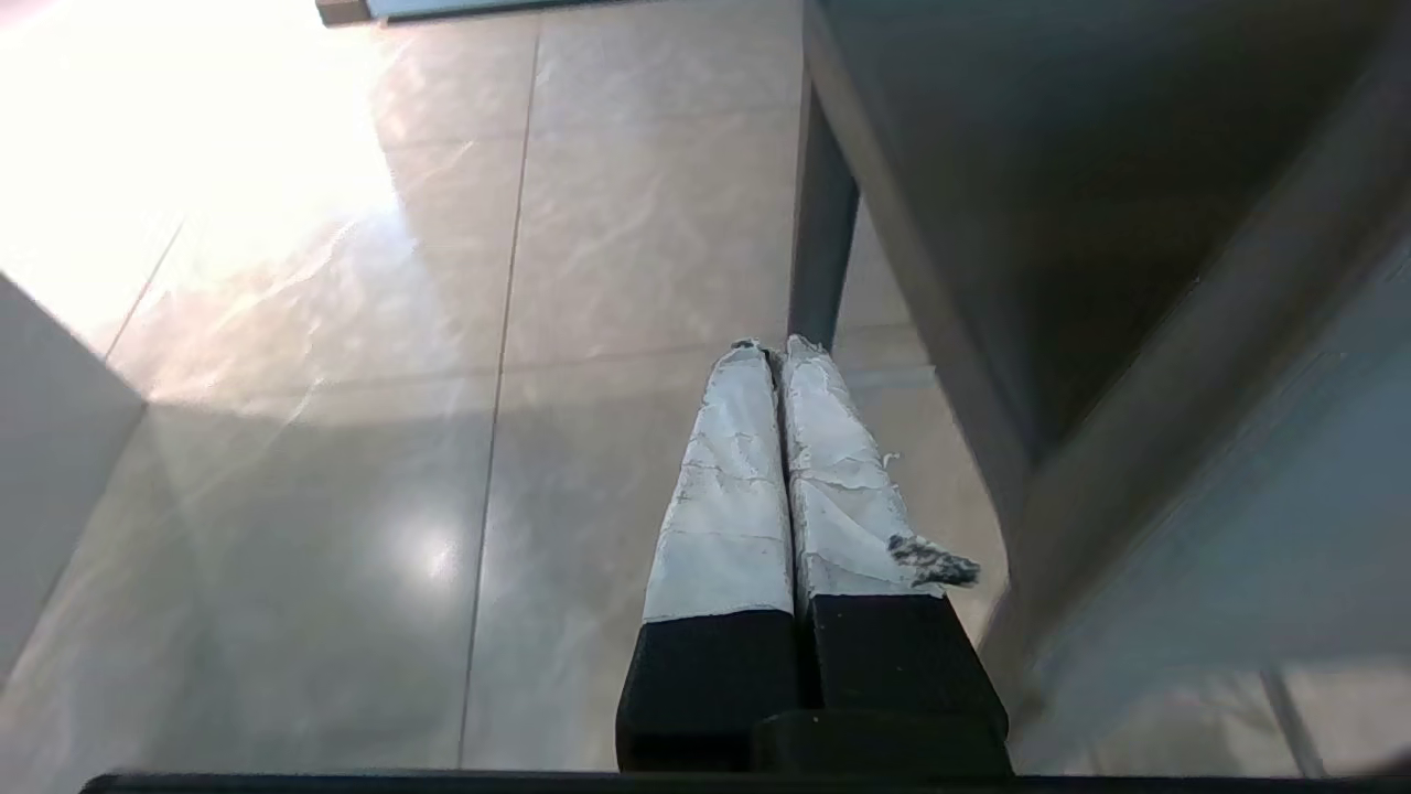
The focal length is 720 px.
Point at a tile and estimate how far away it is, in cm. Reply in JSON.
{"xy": [251, 641], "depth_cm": 80.3}
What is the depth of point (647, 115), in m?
1.464
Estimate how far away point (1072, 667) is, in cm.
21.8
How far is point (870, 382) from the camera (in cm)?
100.9
